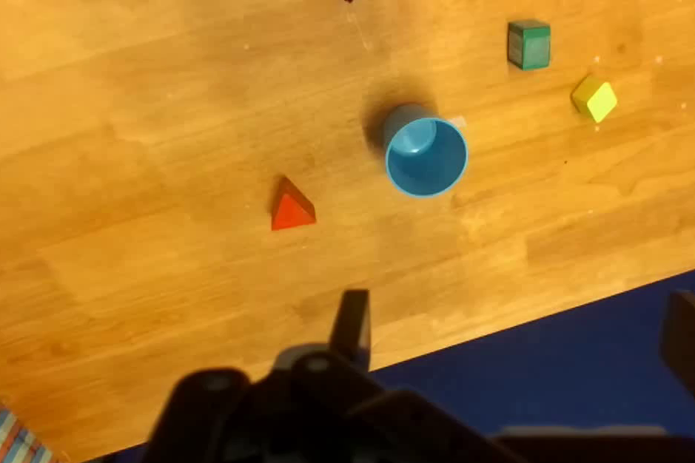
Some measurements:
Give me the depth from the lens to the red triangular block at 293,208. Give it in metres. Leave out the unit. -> 0.547
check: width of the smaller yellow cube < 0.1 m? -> yep
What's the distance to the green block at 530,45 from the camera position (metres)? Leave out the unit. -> 0.513
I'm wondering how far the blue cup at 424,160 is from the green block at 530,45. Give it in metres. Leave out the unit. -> 0.152
